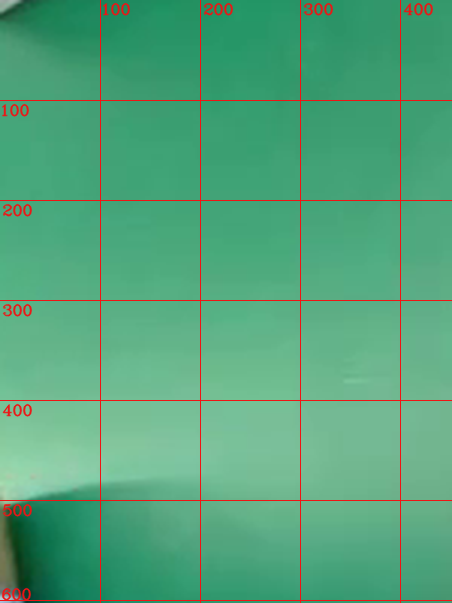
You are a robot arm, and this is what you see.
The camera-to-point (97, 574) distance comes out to nine inches.
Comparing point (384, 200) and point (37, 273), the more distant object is point (37, 273).
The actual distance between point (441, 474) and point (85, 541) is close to four inches.
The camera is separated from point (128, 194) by nine inches.
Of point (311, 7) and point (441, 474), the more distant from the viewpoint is point (311, 7).
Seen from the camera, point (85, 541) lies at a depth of nine inches.
